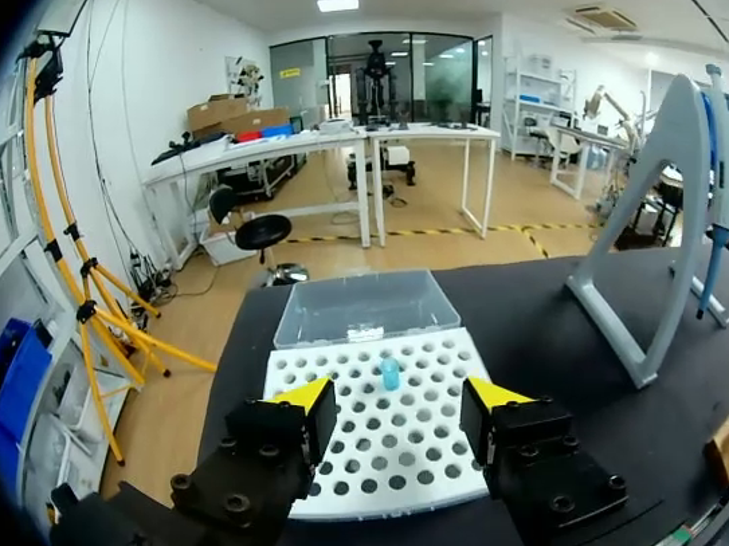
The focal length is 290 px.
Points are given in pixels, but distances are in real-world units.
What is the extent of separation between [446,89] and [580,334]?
5873mm

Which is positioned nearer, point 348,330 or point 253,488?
point 253,488

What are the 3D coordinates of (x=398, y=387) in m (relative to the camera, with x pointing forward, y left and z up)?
(0.144, -0.017, -0.061)

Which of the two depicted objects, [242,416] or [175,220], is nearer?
[242,416]

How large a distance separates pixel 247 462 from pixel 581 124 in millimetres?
5509

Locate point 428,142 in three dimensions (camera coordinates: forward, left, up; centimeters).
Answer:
(461.8, -110.1, 233.1)

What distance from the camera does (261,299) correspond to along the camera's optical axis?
0.323m

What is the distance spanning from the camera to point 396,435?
0.122 meters

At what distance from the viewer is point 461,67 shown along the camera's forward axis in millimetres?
4303

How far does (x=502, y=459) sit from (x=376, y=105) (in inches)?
119.24

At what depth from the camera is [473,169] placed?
3208 mm

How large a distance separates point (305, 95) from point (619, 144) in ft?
17.303

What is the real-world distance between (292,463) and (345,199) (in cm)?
268.7

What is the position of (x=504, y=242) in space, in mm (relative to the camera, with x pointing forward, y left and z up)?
(1805, -963, 217)

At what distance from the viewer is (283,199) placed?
2.817 m

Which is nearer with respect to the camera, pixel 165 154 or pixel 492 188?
pixel 165 154

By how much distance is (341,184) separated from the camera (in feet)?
9.807

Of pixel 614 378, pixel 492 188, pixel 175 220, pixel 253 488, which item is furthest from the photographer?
pixel 492 188

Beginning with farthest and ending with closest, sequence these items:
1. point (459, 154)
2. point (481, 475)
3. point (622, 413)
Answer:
point (459, 154), point (622, 413), point (481, 475)

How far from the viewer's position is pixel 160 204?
6.164 feet

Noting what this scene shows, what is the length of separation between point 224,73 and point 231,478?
4.220 metres

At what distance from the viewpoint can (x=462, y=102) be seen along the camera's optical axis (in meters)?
4.738

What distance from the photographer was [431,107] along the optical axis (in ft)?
15.916
